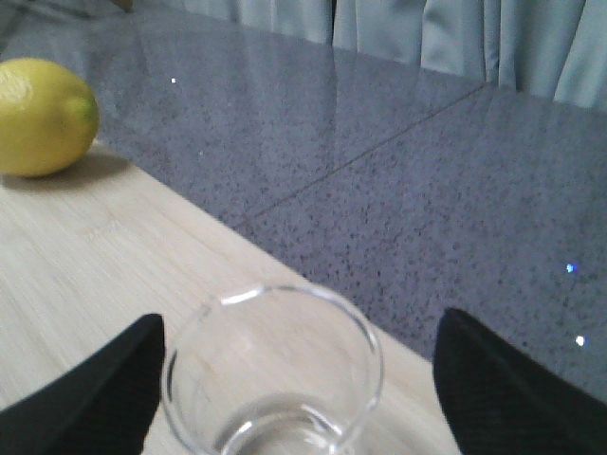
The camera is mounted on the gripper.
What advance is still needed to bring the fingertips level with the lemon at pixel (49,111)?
Around 15.8 cm
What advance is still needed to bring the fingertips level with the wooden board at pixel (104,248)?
Around 11.2 cm
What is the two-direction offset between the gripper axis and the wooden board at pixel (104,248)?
Left 9.8 cm; down 2.4 cm
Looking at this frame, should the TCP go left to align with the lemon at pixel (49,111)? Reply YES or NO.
YES
